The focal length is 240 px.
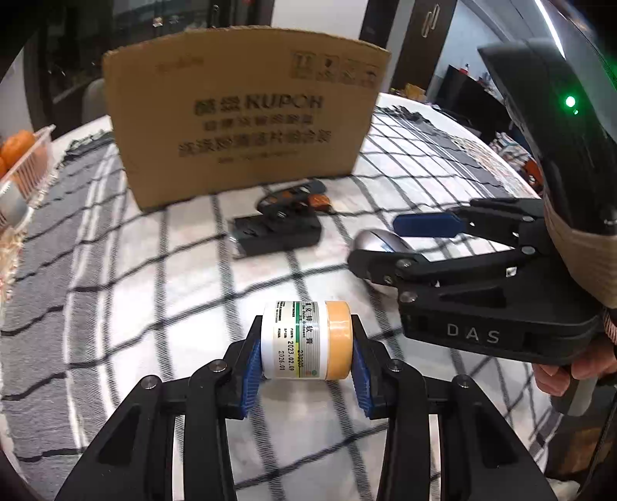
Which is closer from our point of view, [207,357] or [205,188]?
[207,357]

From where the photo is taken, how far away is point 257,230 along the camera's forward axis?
161 millimetres

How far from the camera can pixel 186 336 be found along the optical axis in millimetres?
129

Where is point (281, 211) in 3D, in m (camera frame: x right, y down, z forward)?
(-0.017, -0.035, 0.162)

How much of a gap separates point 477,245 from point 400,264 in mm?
203

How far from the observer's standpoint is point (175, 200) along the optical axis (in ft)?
0.62

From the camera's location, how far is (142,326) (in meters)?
0.12

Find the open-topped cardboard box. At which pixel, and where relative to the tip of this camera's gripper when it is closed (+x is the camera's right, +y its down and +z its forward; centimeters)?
(247, 112), offset (-4.4, -14.8, 1.9)

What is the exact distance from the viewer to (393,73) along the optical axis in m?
1.93

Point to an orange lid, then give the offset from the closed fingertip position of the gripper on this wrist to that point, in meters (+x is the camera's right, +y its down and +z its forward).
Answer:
(339, 340), offset (0.014, -0.002, -0.037)

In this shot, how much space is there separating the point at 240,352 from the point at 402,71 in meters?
3.10

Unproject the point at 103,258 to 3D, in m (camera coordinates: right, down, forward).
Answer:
(-0.170, -0.003, 0.146)

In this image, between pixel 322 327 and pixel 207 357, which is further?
pixel 207 357

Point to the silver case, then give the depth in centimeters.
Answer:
(380, 241), 16.1 centimeters

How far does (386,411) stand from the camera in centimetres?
6.2

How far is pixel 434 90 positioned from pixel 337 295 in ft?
11.41

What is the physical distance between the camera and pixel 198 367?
12.0 centimetres

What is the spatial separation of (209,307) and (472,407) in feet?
0.49

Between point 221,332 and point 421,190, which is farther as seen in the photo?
point 421,190

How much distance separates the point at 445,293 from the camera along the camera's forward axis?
74 mm
